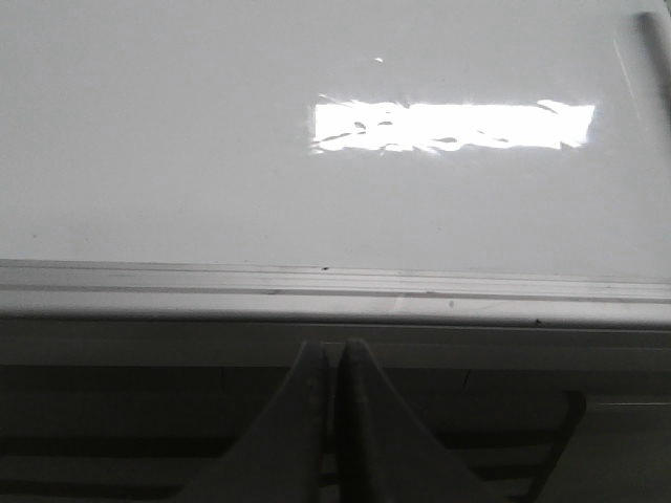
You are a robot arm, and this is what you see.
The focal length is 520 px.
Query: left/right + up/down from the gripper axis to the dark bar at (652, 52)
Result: right: 15.5 cm / up: 6.4 cm
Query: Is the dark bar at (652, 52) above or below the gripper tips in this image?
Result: above
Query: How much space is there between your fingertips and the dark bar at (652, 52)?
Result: ~23.6 cm
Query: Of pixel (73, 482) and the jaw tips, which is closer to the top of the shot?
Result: the jaw tips
